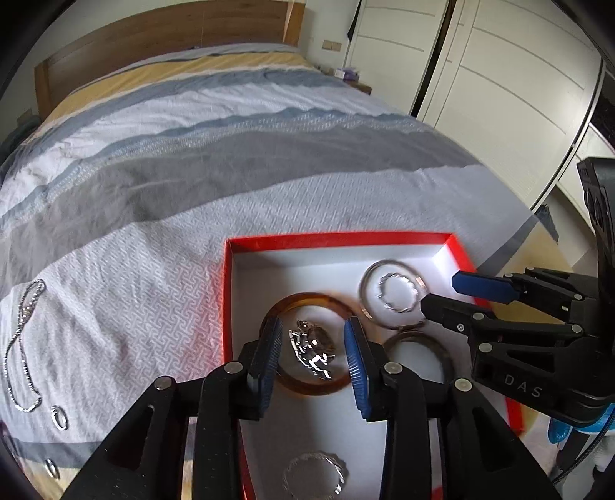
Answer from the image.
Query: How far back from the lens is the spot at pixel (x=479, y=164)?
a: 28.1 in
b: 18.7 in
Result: b
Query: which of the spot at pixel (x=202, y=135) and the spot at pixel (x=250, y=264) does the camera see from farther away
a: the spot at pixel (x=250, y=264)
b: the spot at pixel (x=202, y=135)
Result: b
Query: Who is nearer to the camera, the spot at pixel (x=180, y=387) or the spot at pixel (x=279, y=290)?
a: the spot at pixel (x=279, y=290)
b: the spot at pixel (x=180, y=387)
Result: b
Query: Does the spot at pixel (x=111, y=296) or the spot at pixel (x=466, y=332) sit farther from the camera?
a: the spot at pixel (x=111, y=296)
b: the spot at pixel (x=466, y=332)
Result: a
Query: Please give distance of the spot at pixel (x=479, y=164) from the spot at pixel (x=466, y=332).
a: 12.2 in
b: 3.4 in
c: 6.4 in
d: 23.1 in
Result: d
